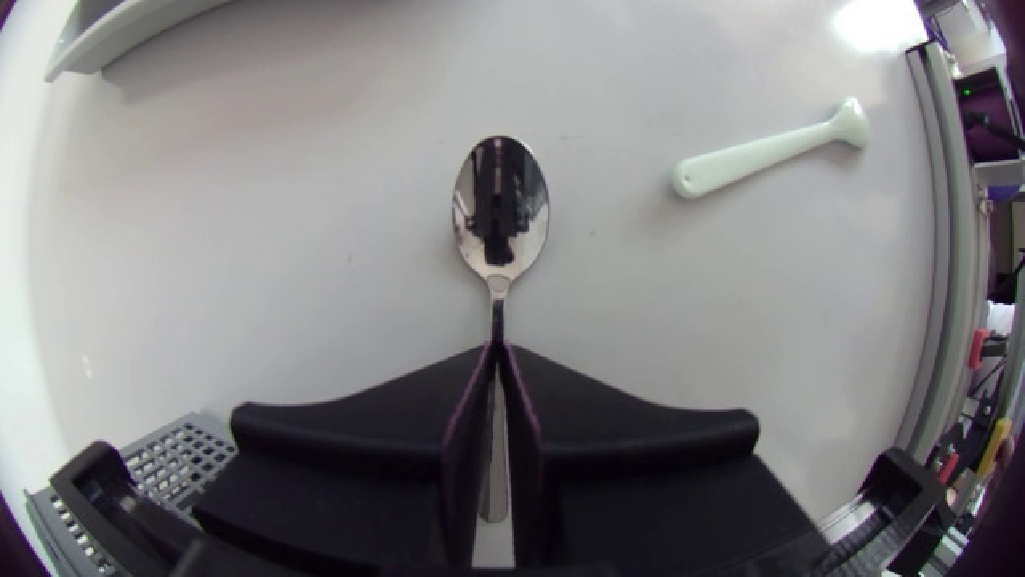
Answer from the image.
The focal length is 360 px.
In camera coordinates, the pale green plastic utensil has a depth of 10.4 cm.
